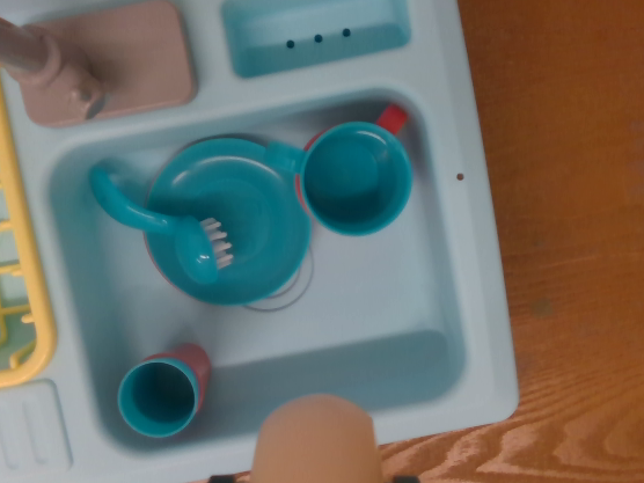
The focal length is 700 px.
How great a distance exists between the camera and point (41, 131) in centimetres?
36.1

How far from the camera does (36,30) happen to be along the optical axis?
0.982 ft

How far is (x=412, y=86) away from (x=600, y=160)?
170mm

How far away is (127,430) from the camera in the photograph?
0.388 m

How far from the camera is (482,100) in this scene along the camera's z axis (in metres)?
0.457

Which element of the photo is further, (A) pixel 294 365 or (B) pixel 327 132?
(A) pixel 294 365

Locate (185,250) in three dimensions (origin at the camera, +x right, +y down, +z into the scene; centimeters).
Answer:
(-7.6, 0.5, 39.4)

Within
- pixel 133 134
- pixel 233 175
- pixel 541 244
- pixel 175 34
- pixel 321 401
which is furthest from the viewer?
pixel 541 244

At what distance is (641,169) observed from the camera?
1.521 feet

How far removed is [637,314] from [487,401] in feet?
0.527

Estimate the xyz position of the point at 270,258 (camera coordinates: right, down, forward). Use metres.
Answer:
(-0.031, 0.010, 0.420)

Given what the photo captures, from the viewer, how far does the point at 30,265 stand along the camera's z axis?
0.362m

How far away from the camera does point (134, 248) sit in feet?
1.394

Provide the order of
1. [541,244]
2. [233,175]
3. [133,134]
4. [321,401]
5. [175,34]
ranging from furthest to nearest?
1. [541,244]
2. [233,175]
3. [133,134]
4. [175,34]
5. [321,401]

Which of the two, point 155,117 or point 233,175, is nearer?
point 155,117

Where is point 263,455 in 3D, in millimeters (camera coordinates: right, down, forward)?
(-12, 46, 150)

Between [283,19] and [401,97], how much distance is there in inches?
3.23

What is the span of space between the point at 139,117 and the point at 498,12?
0.237 metres

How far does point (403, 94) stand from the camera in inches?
14.30

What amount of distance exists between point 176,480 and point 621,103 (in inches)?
13.98

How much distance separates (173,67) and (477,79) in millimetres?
205

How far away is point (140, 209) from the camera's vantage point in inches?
15.71
